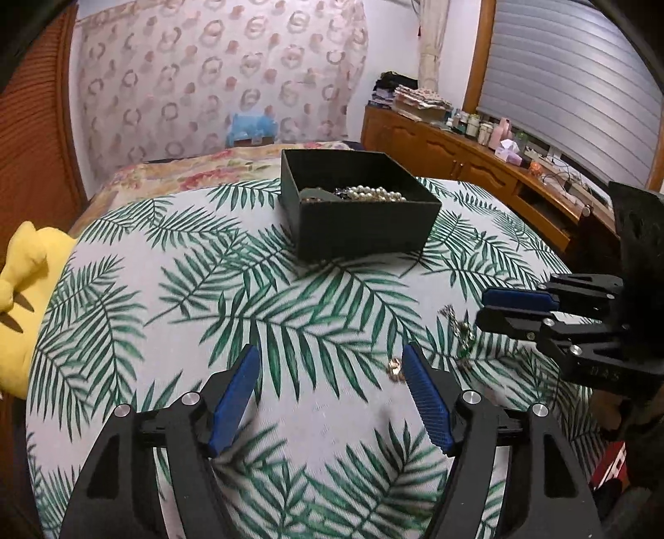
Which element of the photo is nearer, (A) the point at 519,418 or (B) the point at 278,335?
(A) the point at 519,418

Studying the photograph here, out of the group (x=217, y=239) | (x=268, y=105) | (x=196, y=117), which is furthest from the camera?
(x=268, y=105)

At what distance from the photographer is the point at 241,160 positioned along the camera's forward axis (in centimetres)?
110.7

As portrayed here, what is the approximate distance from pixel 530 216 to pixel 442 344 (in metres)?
1.220

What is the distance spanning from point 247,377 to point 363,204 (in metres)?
0.145

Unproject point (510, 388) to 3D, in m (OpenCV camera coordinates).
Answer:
(0.138, 0.082, 0.149)

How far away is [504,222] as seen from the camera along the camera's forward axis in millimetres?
343

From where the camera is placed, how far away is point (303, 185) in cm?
28.2

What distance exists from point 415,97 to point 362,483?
6.381ft

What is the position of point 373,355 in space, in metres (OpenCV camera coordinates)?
(0.028, 0.048, 0.162)

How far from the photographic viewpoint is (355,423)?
12.9cm

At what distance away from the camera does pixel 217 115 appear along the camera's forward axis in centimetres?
149.2

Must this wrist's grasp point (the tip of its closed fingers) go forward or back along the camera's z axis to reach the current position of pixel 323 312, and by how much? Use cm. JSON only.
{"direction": "forward", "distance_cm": 5.1}

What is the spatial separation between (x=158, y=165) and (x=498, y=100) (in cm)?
220.9

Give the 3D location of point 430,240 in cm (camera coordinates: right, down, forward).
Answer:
(10.9, -4.6, 26.4)

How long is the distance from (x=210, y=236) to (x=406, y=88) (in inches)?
74.39

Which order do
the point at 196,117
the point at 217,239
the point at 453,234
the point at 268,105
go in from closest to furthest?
the point at 217,239 → the point at 453,234 → the point at 196,117 → the point at 268,105

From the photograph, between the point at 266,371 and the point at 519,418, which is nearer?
the point at 519,418

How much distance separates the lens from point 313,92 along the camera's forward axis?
161.9 cm

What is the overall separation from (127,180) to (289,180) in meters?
1.206

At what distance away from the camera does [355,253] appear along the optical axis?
0.734ft

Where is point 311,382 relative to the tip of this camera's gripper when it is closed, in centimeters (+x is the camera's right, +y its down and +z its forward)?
(-1.2, 2.5, 1.4)

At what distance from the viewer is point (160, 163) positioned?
1015 millimetres

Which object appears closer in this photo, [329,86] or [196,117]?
[196,117]

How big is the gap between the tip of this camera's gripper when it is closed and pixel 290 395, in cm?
3.9

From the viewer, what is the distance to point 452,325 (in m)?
0.186

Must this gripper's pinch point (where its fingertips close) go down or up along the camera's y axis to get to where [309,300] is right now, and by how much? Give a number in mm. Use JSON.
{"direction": "up", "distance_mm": 21}
